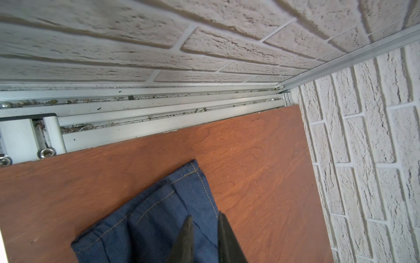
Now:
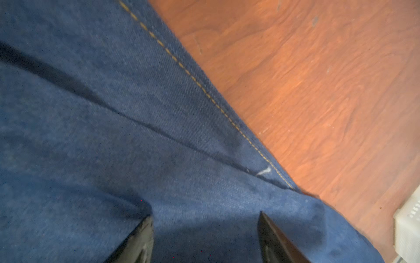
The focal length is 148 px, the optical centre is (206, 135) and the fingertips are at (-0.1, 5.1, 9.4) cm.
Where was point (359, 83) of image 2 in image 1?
[270, 221]
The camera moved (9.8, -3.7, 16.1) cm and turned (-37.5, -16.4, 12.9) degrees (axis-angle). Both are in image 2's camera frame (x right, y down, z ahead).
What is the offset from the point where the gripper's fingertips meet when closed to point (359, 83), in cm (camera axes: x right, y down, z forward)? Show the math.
Same point in image 1: (270, 221)
Lens distortion: small
With the camera's turn undone = (270, 221) rotated by (37.5, 16.4, -12.9) degrees = (326, 99)
Shift in x = 326 − 359 = -33 px
Pixels from centre = 326 − 206 = 120 px
Depth = (focal length × move right − pixels from centre × move ahead) ÷ shift = (148 × 9.8 − 120 × 16.1) ÷ (-33) = (1450.4 − 1932) ÷ (-33) = -481.6 ÷ (-33) = 14.6 cm
Right of the camera ≈ 15.2 cm
Down from the camera ≈ -4.8 cm
Offset = (right, down, depth) − fingertips = (15.2, -4.8, 14.6) − (-0.1, 5.1, 9.4) = (15.3, -9.9, 5.2) cm
Is that point where the fingertips would close? no
